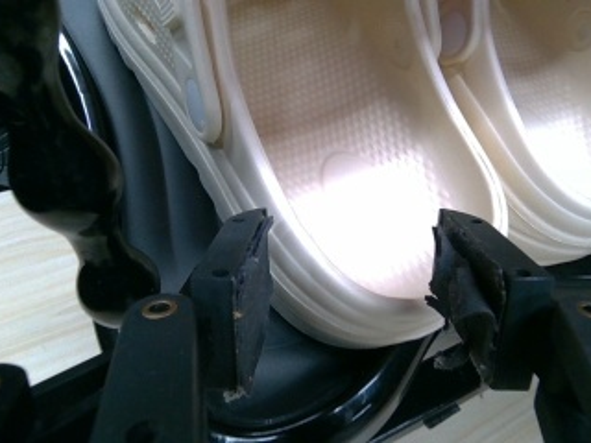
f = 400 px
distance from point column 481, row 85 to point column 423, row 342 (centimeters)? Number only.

10

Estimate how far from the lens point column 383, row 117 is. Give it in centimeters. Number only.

16

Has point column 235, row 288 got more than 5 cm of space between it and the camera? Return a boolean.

True

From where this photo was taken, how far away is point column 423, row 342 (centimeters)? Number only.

15

